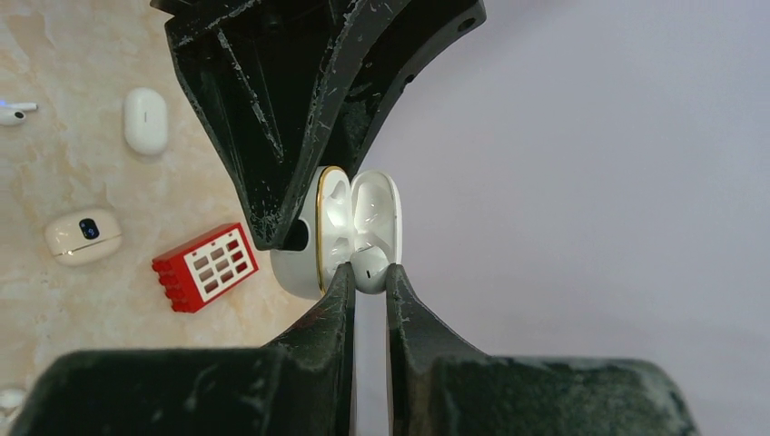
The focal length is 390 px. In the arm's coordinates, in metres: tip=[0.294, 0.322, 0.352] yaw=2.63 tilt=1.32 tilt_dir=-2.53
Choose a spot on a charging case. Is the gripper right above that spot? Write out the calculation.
Charging case: pixel (351, 209)
Where the gripper would land: (18, 283)
Offset right in the picture ≈ 0.002 m
Offset up in the picture ≈ 0.027 m
Picture right, in the arm's axes = (cos(yaw), sin(yaw)) = (cos(2.63), sin(2.63)) = (-0.872, 0.490)
Picture up, in the arm's axes = (-sin(yaw), cos(yaw)) = (-0.490, -0.872)
Move = offset right × picture right + offset up × picture up = 0.002 × (-0.872, 0.490) + 0.027 × (-0.490, -0.872) = (-0.015, -0.023) m
Target = tip + move = (0.294, 0.322) + (-0.015, -0.023) = (0.279, 0.299) m
Length of the move = √((-0.015)² + (-0.023)²) = 0.027 m
Lined up (within 0.02 m)? 0.027 ≥ 0.02, so no
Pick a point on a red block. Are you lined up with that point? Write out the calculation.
Red block: pixel (210, 263)
Where the gripper would land: (18, 283)
Offset right in the picture ≈ 0.146 m
Offset up in the picture ≈ 0.024 m
Picture right, in the arm's axes = (cos(yaw), sin(yaw)) = (cos(2.63), sin(2.63)) = (-0.872, 0.490)
Picture up, in the arm's axes = (-sin(yaw), cos(yaw)) = (-0.490, -0.872)
Move = offset right × picture right + offset up × picture up = 0.146 × (-0.872, 0.490) + 0.024 × (-0.490, -0.872) = (-0.139, 0.051) m
Target = tip + move = (0.294, 0.322) + (-0.139, 0.051) = (0.155, 0.373) m
Length of the move = √((-0.139)² + 0.051²) = 0.148 m
Lined up (within 0.02 m)? 0.148 ≥ 0.02, so no
